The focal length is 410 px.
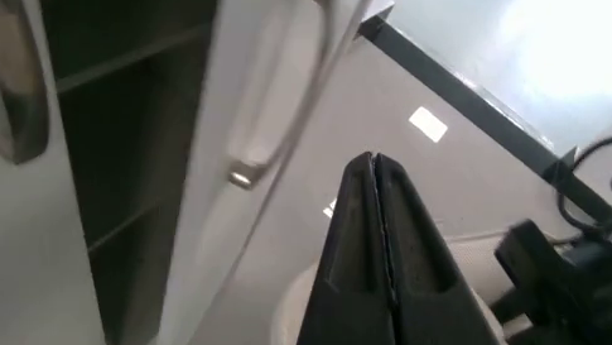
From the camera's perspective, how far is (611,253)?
9.28 inches

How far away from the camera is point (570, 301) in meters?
0.235

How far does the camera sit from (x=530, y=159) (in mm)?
1487

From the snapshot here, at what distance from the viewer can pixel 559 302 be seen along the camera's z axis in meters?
0.241

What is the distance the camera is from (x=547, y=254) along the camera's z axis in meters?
0.250
